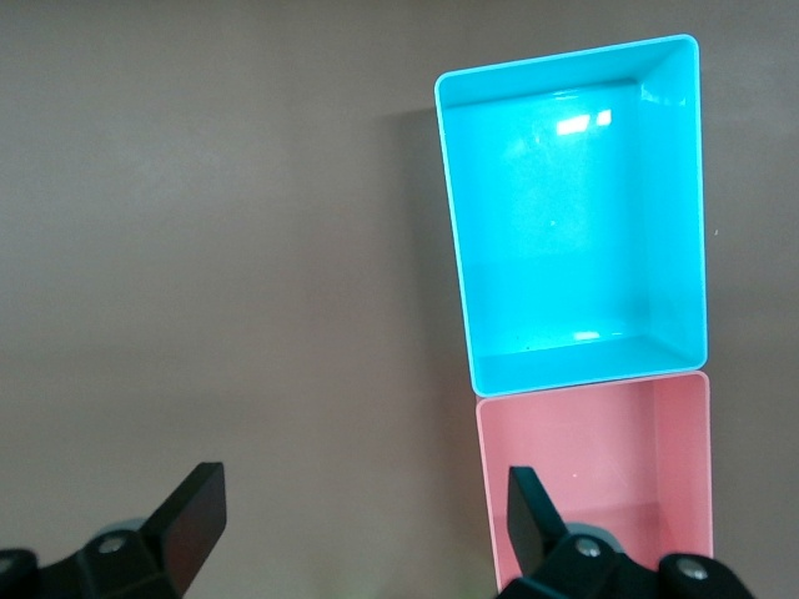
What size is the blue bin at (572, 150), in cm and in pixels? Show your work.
Actual size ~ 31.0 cm
Edges: (564, 54), (606, 379)
Size in the image = sqrt((606 - 564)**2 + (379 - 54)**2) = 328 px
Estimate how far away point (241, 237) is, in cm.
55.9
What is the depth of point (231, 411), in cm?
59.6
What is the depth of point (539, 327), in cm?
57.7
